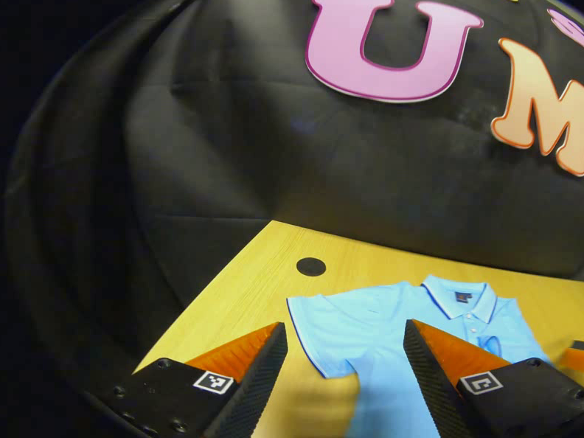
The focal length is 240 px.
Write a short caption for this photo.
A robot gripper reaches over a light blue polo shirt lying on a yellow wooden table in front of a black backdrop.
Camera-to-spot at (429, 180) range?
~37.0 cm.
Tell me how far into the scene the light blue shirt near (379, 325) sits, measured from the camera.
~26.9 cm.
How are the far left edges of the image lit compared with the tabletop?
Much darker
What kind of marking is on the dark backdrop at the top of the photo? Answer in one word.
Letters
